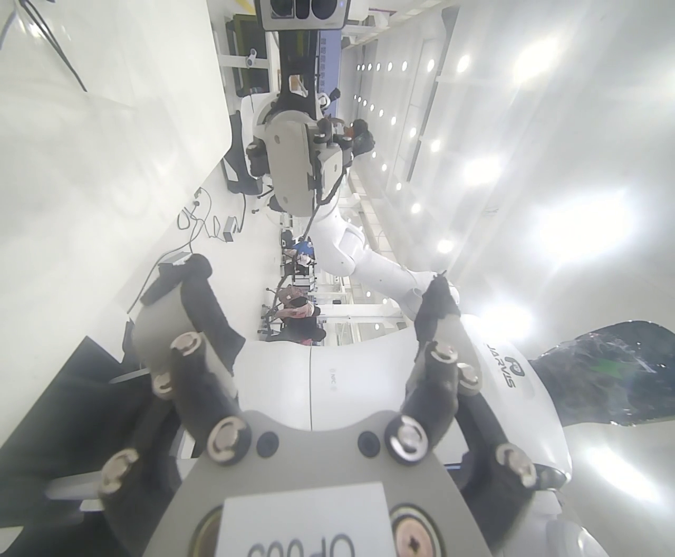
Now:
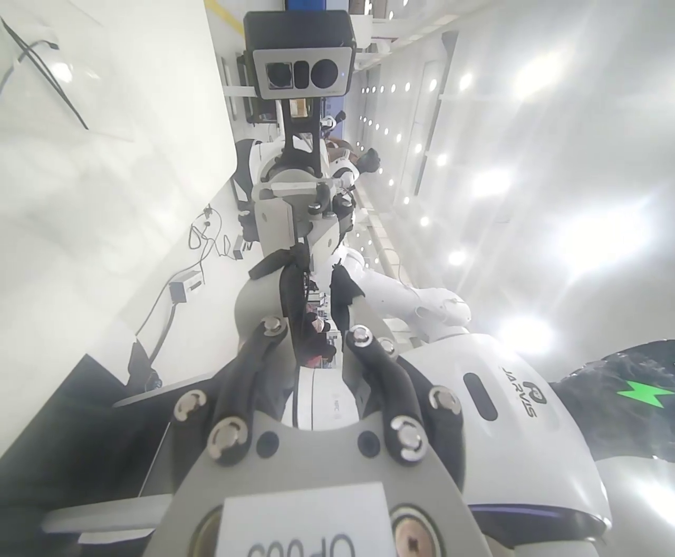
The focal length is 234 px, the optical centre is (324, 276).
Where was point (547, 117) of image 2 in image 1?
[541, 106]
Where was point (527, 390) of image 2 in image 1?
[508, 364]
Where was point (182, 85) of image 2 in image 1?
[177, 50]
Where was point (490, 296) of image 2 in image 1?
[475, 283]
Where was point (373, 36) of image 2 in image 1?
[370, 8]
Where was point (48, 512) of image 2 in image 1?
[51, 481]
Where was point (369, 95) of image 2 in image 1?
[364, 73]
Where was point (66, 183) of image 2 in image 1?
[68, 150]
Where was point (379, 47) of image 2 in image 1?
[377, 20]
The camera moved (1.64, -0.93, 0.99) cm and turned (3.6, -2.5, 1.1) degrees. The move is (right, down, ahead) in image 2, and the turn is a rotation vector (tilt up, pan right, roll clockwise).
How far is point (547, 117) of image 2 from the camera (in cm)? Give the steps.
In image 1: (541, 106)
Lens distortion: small
With the camera's turn undone = (541, 106) rotated by (-3.6, 2.5, -1.1) degrees = (547, 117)
Parallax in x = 547 - 547 = 0 px, too small to triangulate
Estimated depth ~ 307.1 cm
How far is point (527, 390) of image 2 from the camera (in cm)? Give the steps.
In image 1: (508, 364)
Lens distortion: small
With the camera's turn undone = (508, 364) rotated by (-3.6, 2.5, -1.1) degrees = (532, 381)
Parallax in y = 381 - 390 = -9 px, too small to triangulate
Estimated depth ~ 35.5 cm
